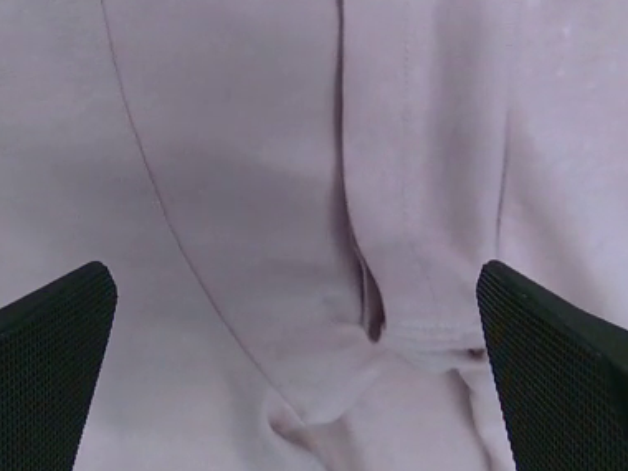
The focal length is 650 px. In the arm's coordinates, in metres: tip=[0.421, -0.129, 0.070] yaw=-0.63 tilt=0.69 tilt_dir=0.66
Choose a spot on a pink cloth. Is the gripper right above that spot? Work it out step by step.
Pink cloth: pixel (286, 57)
Spot straight below the gripper: (261, 214)
Offset right in the image ~ 0.009 m
Offset up in the image ~ 0.047 m
Image right, in the arm's axes = (cos(yaw), sin(yaw)) = (cos(-0.63), sin(-0.63)) = (0.808, -0.589)
Image up, in the arm's axes = (-sin(yaw), cos(yaw)) = (0.589, 0.808)
Move = offset right * image right + offset up * image up = 0.009 * (0.808, -0.589) + 0.047 * (0.589, 0.808) = (0.035, 0.033) m
New position = tip + move = (0.421, -0.129) + (0.035, 0.033) = (0.456, -0.096) m
Distance to move = sqrt(0.035**2 + 0.033**2) = 0.048 m
Lined up (within 0.02 m)? 0.048 >= 0.02, so no
